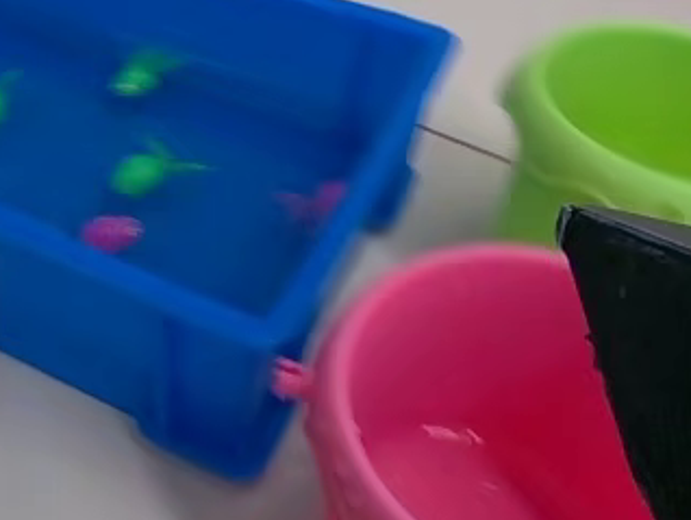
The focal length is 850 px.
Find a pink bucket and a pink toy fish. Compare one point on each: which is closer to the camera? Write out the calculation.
Pink bucket: pixel (485, 484), depth ≈ 25.5 cm
Pink toy fish: pixel (129, 229), depth ≈ 32.8 cm
Comparison: 25.5 < 32.8
Closer: pink bucket
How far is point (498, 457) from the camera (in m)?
0.258
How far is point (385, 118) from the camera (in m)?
0.366
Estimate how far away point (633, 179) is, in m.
0.260
